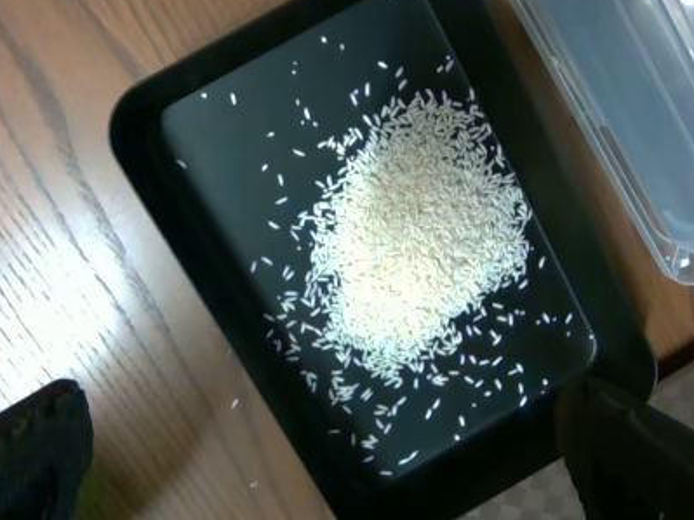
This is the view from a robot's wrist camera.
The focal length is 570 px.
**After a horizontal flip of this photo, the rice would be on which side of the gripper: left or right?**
Left.

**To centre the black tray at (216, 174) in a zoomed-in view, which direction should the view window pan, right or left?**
Left.

